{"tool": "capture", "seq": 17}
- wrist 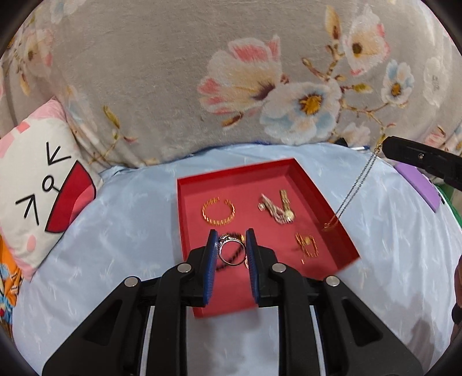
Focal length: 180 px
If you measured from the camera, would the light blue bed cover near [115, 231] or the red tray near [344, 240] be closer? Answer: The red tray is nearer the lens.
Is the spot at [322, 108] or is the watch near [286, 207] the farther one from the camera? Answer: the spot at [322, 108]
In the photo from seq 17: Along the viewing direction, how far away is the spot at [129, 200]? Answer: I'd say 340 mm.
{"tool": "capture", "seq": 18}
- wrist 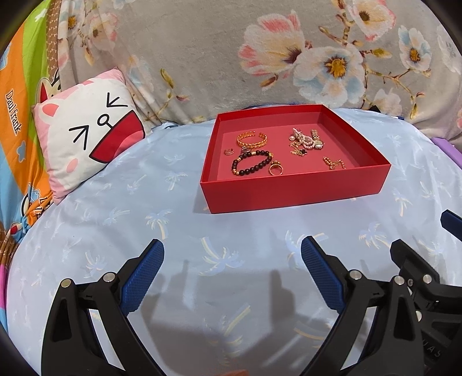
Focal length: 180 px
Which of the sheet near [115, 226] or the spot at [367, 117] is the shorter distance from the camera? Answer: The sheet near [115, 226] is the nearer one.
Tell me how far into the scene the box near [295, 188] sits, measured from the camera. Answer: Approximately 181 mm.
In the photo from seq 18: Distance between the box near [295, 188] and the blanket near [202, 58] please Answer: Roughly 421 mm in a straight line.
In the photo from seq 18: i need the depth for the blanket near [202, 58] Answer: 377 mm from the camera.
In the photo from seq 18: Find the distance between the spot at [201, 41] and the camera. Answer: Estimated at 340 mm.
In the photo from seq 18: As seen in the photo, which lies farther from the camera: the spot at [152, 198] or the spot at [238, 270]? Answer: The spot at [152, 198] lies farther out.
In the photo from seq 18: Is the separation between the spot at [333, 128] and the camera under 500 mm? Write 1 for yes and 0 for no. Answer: 1
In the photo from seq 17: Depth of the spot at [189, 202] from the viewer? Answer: Around 338 mm.
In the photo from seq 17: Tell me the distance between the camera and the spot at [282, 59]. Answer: It's about 276 mm away.
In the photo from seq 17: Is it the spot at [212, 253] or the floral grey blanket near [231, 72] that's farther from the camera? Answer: I'd go with the floral grey blanket near [231, 72].
